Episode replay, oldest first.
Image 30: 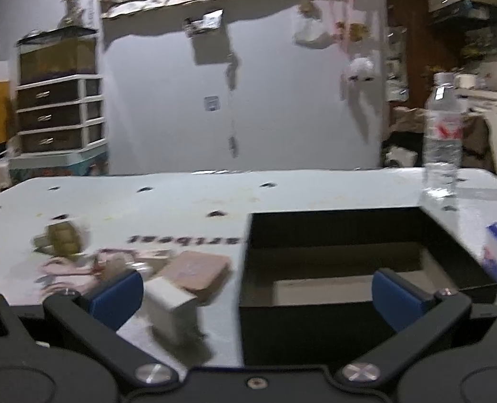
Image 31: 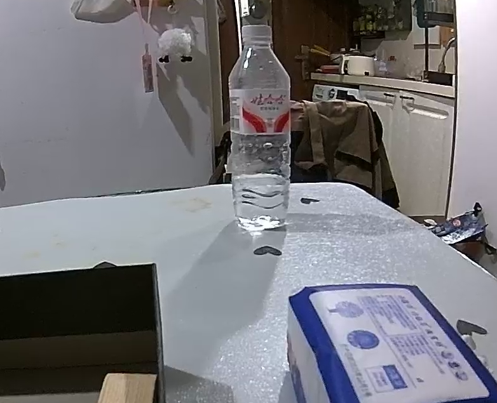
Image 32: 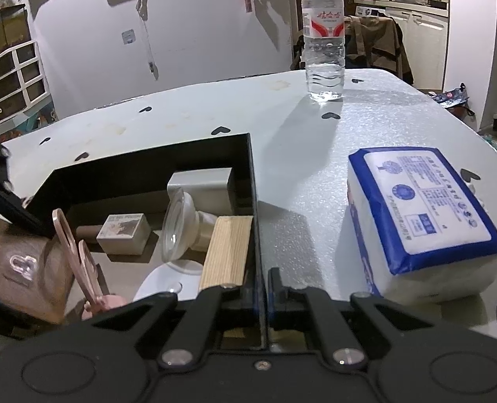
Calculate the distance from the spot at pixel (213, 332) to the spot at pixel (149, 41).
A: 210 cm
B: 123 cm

B

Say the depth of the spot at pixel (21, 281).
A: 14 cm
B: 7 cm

A

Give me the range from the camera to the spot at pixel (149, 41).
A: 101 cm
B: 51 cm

A

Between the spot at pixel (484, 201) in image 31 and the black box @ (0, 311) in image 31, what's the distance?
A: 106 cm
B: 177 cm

B

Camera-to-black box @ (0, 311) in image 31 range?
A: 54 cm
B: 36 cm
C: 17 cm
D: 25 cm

D

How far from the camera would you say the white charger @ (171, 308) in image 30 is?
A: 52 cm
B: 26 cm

B

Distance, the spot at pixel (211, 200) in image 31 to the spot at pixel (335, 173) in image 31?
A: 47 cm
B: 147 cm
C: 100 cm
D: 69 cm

D

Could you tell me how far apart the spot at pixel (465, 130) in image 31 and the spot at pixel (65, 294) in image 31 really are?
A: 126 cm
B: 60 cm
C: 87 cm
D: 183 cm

D

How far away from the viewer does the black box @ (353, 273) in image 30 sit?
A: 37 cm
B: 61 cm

A

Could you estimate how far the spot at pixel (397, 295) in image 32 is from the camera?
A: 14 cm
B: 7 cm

A

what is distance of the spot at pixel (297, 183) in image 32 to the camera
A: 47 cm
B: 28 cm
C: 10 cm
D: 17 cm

B

